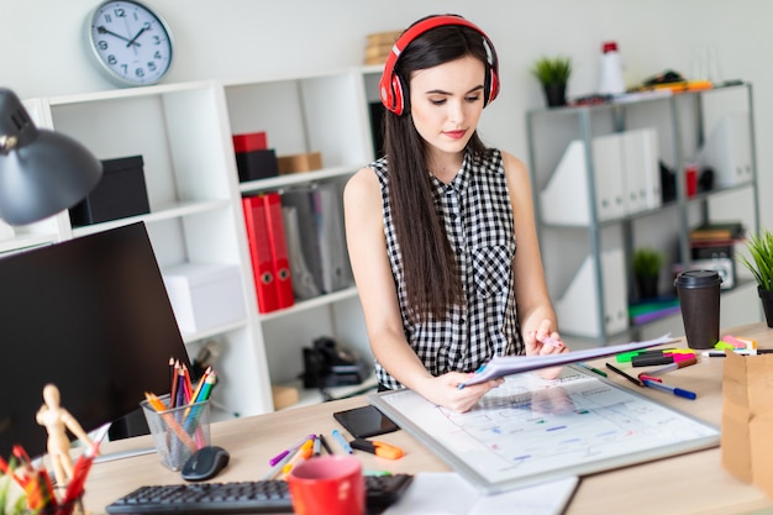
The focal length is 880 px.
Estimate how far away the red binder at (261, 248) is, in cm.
293.2
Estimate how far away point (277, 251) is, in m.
2.979
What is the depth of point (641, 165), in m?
3.865
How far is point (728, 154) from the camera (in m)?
4.277
